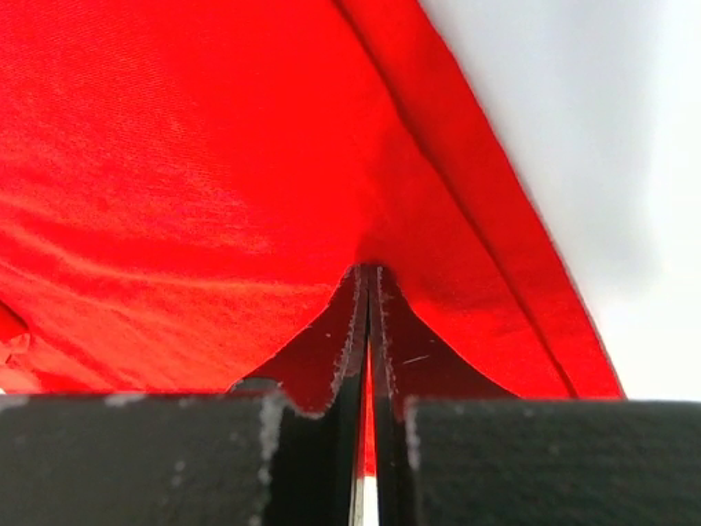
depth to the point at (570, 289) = 14.0 centimetres
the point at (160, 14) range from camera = 13.2 centimetres
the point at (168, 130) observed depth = 15.8 centimetres
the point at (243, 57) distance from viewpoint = 13.1 centimetres
